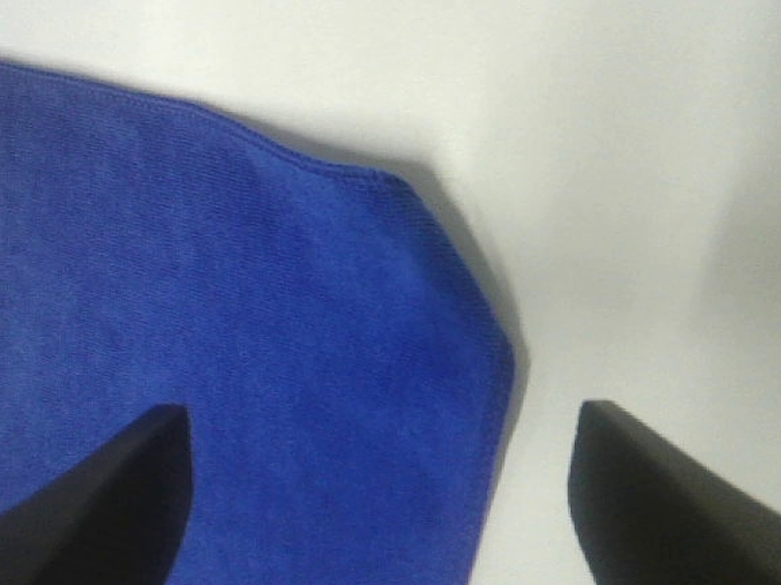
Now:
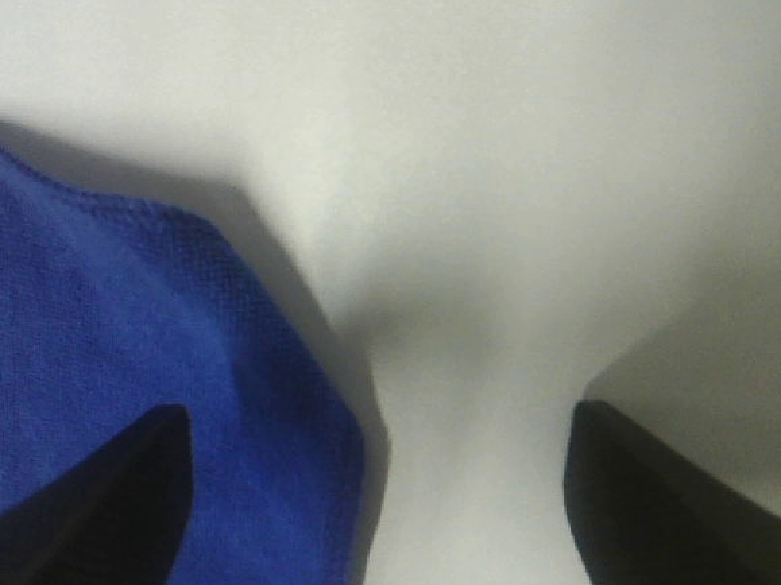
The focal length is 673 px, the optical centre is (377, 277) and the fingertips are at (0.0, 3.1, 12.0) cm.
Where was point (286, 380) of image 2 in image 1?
[461, 303]
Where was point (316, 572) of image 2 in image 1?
[468, 455]
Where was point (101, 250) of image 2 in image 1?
[324, 208]
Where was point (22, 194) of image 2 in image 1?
[262, 170]
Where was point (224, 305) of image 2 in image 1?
[420, 246]
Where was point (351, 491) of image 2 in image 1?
[503, 388]
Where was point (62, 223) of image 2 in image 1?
[293, 190]
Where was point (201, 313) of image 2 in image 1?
[399, 254]
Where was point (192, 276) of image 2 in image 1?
[399, 224]
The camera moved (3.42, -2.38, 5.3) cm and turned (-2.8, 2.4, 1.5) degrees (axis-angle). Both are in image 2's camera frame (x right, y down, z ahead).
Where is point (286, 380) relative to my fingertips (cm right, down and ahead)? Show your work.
In image 1: (461, 303)
Lens distortion: small
Corrected for the turn = (461, 303) rotated by (2.8, -2.4, -1.5) degrees = (433, 268)
Shift in x = 433 - 286 = 147 px
Pixels from centre = 433 - 377 = 56 px
Depth = (focal length * move right - pixels from centre * move ahead) / shift = (673 * 3.42 - 56 * 5.3) / 147 = (2301.66 - 296.8) / 147 = 2004.86 / 147 = 13.6 cm
Right of the camera = (x - centre x) * depth / focal length = (286 - 377) * 13.6 / 673 = -1.8 cm
Down from the camera = (y - centre y) * depth / focal length = (380 - 277) * 13.6 / 673 = 2.1 cm
From the fingertips = (right, down, depth) - fingertips = (-1.8, 2.1, 13.6) - (0.0, 3.1, 12.0) = (-1.8, -1.0, 1.6) cm
Between the fingers? no
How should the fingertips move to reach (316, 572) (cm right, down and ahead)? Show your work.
In image 1: (468, 455)
Lens distortion: small
Corrected for the turn = (468, 455) rotated by (2.8, -2.4, -1.5) degrees = (443, 417)
Shift in y = 417 - 572 = -155 px
Pixels from centre = 417 - 277 = 140 px
Depth = (focal length * move down - pixels from centre * move ahead) / shift = (673 * (-2.38) - 140 * 5.3) / (-155) = (-1601.74 - 742) / (-155) = -2343.74 / (-155) = 15.1 cm
Right of the camera = (x - centre x) * depth / focal length = (316 - 377) * 15.1 / 673 = -1.4 cm
Down from the camera = (y - centre y) * depth / focal length = (572 - 277) * 15.1 / 673 = 6.6 cm
From the fingertips = (right, down, depth) - fingertips = (-1.4, 6.6, 15.1) - (0.0, 3.1, 12.0) = (-1.4, 3.5, 3.1) cm
Between the fingers? no
